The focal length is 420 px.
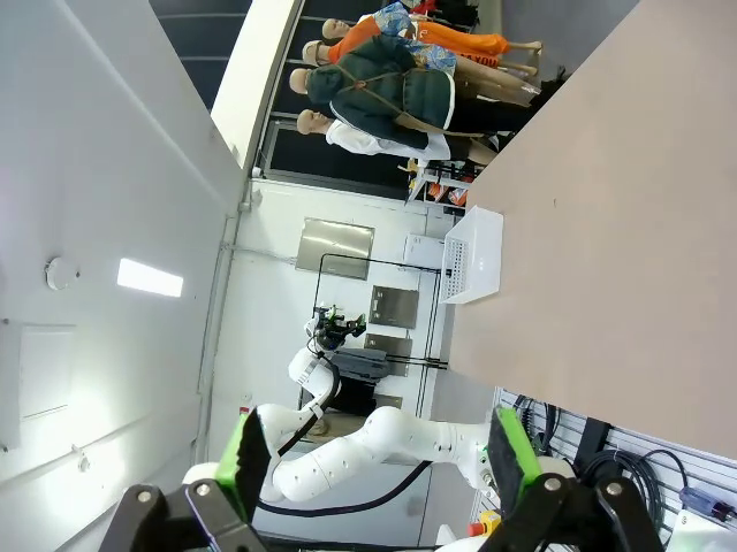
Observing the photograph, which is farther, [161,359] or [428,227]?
[428,227]

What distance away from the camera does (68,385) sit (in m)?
1.67

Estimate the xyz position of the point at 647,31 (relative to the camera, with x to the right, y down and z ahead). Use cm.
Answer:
(38.9, -36.7, 40.9)

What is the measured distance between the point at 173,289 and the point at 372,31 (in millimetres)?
2249

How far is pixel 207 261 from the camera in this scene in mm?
3567

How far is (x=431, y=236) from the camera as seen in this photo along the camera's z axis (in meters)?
4.33

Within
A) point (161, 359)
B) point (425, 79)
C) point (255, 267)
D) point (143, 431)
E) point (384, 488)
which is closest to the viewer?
point (425, 79)

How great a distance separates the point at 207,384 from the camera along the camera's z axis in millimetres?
3777

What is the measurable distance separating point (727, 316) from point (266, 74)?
4.79m

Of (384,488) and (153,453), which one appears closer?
(153,453)

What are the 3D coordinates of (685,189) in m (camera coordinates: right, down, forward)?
(0.357, -0.117, 0.368)

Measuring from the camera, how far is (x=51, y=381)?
1524 millimetres

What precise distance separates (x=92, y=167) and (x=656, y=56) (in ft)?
7.23

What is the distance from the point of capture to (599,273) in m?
0.54

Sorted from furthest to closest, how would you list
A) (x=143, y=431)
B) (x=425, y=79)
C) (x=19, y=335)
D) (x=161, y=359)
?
(x=161, y=359)
(x=143, y=431)
(x=425, y=79)
(x=19, y=335)

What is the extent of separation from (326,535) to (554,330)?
3.74 metres

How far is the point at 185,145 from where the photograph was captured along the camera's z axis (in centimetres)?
269.3

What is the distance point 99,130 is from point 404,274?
10.364 feet

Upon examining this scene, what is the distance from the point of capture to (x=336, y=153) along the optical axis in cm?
447.5

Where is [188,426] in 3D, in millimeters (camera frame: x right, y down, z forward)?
(-1638, 1201, 3375)

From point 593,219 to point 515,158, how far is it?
1.347 feet

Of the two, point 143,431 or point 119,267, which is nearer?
point 119,267

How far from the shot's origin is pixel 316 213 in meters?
4.28
